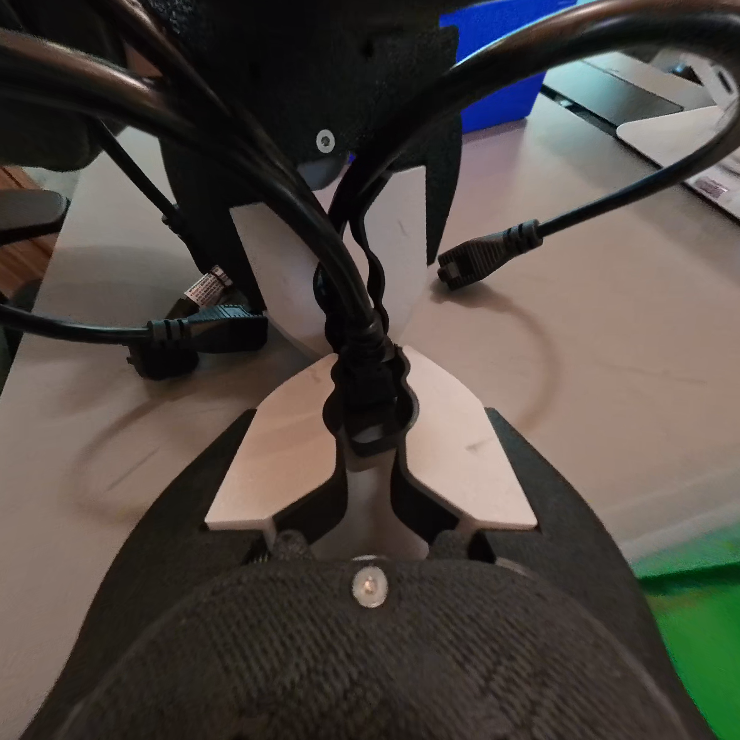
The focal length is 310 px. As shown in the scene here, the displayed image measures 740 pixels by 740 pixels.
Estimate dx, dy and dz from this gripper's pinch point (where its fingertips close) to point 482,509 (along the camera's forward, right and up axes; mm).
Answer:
(-79, 24, -37)

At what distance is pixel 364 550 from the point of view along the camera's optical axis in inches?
5.91

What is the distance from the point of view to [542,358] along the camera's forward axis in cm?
19.9

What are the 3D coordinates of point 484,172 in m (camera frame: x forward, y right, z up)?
(0.318, 0.117, 0.202)

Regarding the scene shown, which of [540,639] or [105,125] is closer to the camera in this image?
[540,639]

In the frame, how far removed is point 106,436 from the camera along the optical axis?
7.46 inches

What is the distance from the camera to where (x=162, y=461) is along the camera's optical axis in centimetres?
17.9

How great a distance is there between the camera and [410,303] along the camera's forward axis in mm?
147

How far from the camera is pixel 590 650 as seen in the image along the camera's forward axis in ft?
0.142

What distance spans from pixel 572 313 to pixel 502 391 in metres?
0.085

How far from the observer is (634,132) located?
332 mm

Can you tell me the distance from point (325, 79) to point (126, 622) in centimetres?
12.7

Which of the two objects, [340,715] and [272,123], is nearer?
[340,715]

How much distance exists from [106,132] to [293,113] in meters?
0.137

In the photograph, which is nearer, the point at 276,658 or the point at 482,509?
the point at 276,658

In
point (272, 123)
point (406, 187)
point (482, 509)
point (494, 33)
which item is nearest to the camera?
point (482, 509)

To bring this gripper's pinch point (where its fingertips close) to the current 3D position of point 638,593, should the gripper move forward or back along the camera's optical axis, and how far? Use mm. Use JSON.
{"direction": "back", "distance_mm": 92}

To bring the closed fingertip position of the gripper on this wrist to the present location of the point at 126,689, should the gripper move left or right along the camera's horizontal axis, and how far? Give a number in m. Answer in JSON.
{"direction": "left", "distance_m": 0.032}

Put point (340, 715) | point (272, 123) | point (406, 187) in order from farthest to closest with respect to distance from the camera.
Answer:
point (406, 187) → point (272, 123) → point (340, 715)

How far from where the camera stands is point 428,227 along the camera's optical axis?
0.411ft

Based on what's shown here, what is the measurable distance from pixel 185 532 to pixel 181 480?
1.4cm

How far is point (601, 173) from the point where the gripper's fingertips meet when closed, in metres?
0.331

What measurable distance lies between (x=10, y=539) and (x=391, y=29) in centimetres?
27.5

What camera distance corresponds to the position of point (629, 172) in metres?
0.301

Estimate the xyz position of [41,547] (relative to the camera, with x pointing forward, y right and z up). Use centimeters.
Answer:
(15.9, -16.9, -9.1)

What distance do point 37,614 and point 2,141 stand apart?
221 mm

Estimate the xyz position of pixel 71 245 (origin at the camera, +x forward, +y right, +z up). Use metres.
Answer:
(0.295, -0.283, 0.118)
